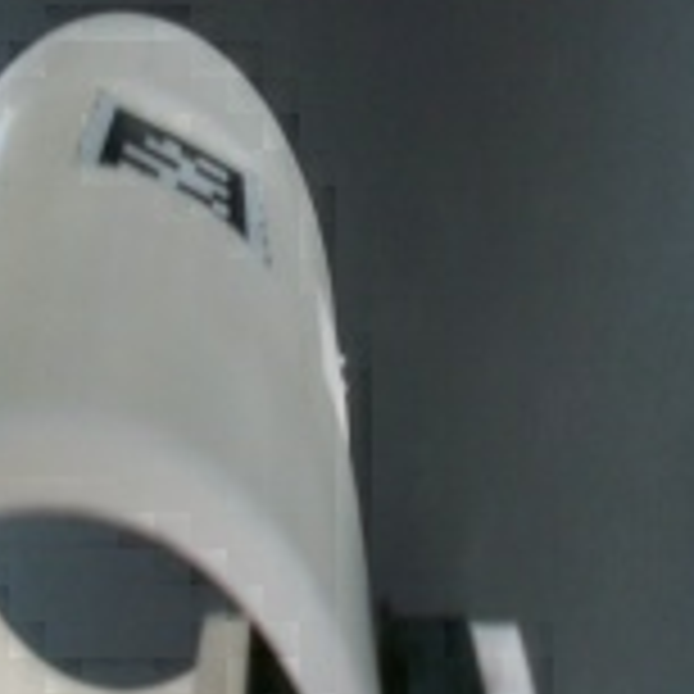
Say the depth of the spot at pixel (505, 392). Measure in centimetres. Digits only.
23.5
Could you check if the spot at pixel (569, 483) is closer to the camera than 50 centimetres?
yes
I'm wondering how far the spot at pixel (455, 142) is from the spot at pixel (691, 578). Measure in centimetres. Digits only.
11.5
